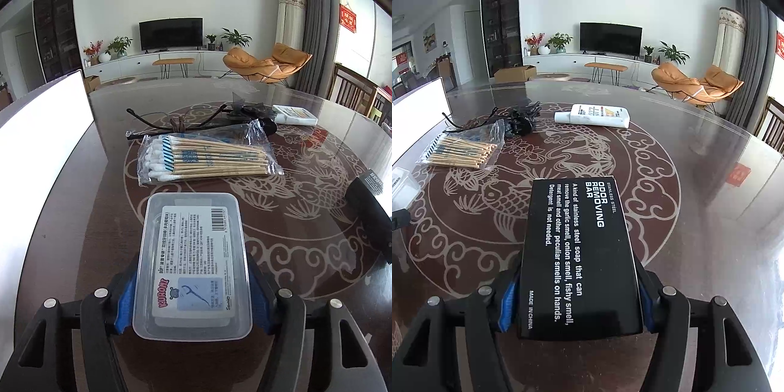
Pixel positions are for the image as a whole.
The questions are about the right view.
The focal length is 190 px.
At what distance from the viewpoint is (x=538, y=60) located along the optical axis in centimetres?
225.6

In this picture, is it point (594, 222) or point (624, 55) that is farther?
point (624, 55)

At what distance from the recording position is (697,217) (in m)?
0.15

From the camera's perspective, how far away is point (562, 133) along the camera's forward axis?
9.27 inches

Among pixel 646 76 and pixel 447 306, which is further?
pixel 646 76

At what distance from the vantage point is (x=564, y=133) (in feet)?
0.77

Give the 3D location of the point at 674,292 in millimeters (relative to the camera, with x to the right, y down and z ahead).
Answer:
(41, 43, 71)

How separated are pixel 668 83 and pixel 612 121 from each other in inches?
61.74

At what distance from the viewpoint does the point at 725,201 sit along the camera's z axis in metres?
0.17

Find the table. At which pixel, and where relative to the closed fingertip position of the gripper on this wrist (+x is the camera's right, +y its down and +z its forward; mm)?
[708,169], offset (166, -81, 80)

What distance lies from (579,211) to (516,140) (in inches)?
6.28

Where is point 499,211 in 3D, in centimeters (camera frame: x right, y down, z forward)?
(-7.5, 1.3, 14.6)

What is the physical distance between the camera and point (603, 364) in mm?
76

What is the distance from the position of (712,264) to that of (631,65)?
2.71 m

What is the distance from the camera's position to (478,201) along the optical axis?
0.498 ft

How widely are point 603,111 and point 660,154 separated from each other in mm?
106

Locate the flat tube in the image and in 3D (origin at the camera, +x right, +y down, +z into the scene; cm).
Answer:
(593, 116), at (0.9, -11.0, 24.1)

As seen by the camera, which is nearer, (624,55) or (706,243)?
(706,243)

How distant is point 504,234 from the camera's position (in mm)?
132

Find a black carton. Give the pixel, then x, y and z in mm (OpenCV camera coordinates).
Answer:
(581, 256), at (-3, 32, 95)
